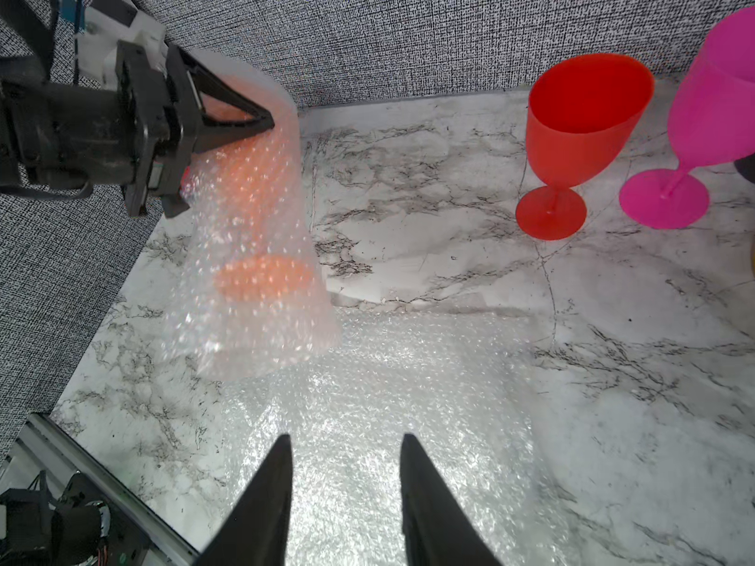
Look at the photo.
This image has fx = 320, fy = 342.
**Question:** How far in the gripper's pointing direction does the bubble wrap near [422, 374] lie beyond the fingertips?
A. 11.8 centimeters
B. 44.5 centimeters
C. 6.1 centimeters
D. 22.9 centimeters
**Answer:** D.

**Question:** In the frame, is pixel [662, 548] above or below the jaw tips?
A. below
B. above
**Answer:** A.

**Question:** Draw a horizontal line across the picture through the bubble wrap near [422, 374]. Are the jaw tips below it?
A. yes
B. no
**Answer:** A.

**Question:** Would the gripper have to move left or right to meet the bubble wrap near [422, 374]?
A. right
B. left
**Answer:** A.

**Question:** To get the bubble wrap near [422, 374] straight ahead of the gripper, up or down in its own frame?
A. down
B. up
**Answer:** A.

